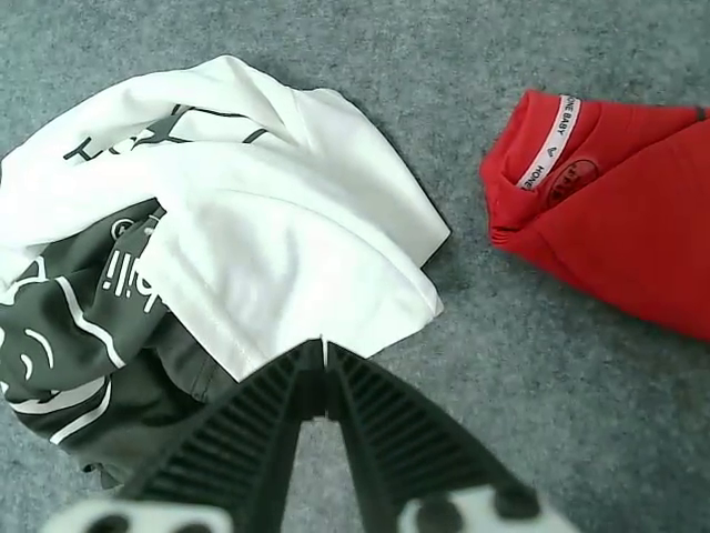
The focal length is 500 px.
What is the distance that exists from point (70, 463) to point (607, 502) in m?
0.31

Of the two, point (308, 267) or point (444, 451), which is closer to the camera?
point (444, 451)

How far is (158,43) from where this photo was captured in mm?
336

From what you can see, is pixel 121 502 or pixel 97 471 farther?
pixel 97 471

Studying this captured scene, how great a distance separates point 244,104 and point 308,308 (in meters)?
0.11

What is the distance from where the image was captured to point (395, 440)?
0.09 meters

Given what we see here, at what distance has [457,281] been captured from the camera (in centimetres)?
28.4

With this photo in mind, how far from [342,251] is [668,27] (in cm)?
22.8

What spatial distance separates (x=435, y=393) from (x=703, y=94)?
220mm

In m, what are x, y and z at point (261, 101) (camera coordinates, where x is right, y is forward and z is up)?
(-0.050, 0.270, 0.090)

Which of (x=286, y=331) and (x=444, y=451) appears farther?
(x=286, y=331)

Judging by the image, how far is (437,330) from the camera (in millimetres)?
283

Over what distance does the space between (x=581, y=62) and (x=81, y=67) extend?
0.32 meters

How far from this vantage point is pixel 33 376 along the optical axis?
20.5cm

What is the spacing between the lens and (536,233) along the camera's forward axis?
0.25 meters

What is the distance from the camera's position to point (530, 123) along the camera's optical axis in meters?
0.25

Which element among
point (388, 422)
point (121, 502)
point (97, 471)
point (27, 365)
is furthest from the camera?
point (97, 471)

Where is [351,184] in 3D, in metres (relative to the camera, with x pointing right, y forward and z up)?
(-0.001, 0.270, 0.045)

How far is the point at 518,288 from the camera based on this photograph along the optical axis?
278 millimetres

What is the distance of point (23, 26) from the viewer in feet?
1.17

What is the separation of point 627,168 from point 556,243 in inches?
1.89

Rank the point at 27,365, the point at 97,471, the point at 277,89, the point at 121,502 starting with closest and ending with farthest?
the point at 121,502
the point at 27,365
the point at 277,89
the point at 97,471

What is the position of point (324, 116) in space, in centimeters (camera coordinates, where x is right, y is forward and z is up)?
(-1.6, 27.6, 8.4)
